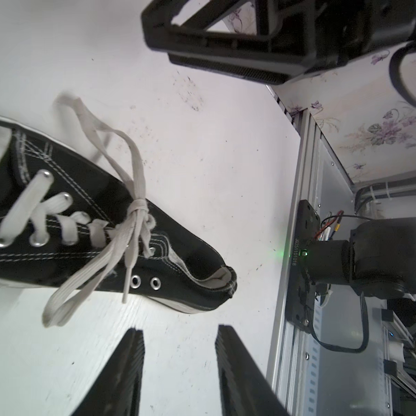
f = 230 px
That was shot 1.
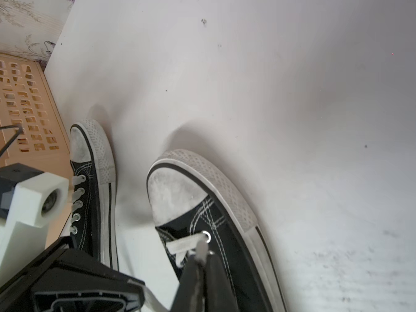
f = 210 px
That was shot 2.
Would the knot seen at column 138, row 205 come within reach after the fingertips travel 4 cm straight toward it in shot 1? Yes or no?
no
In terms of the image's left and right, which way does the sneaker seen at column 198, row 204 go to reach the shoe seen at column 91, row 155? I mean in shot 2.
left
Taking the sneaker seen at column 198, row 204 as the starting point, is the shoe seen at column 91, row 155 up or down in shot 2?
up
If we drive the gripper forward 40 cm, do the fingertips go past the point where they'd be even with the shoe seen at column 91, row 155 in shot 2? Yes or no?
yes
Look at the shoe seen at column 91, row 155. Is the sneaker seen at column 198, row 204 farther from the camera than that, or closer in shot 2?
closer
